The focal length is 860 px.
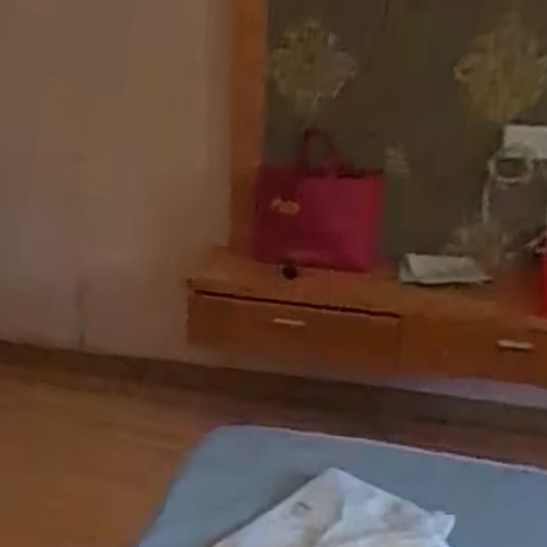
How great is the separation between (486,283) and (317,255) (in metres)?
0.46

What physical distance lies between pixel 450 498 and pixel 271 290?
1.03 metres

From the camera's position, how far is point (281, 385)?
284.0 cm

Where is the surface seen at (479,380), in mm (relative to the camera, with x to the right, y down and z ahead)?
(565, 296, 2378)

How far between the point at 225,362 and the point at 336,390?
39.4 cm

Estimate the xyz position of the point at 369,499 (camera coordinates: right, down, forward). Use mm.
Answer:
(147, 344, 1292)

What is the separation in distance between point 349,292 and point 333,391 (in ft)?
1.25

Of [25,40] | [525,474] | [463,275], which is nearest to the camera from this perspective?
[25,40]

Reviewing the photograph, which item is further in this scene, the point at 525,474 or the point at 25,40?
the point at 525,474

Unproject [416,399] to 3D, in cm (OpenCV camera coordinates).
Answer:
(45.2, 39.9, 272.1)

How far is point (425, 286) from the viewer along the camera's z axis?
2.41 metres

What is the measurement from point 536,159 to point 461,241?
293mm

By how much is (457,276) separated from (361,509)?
48.81 inches

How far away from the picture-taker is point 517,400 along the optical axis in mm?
2409

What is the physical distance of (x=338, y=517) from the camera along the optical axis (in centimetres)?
120.8

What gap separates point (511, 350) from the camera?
88.11 inches

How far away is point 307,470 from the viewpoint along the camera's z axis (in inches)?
55.63

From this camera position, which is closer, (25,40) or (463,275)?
(25,40)

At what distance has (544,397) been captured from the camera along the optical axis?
7.789 ft

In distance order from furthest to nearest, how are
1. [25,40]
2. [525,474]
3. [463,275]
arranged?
[463,275] > [525,474] > [25,40]

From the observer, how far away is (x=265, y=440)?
1.43 m

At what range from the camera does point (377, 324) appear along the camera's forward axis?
2.33 metres
